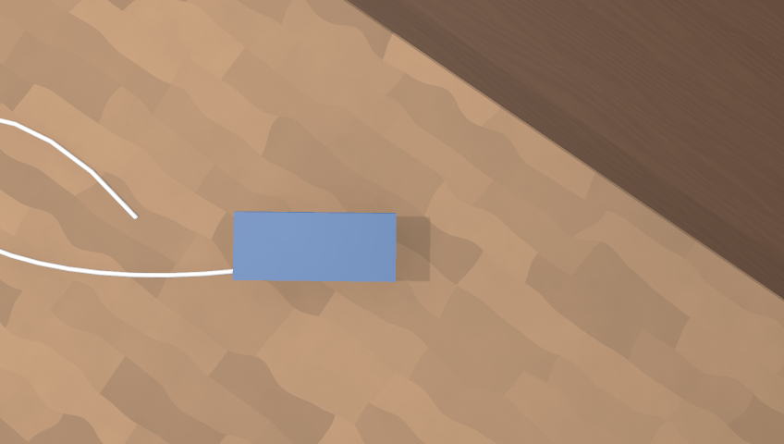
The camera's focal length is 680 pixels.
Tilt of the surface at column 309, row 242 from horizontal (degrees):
0 degrees
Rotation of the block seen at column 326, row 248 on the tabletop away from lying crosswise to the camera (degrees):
1 degree
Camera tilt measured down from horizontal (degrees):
88 degrees
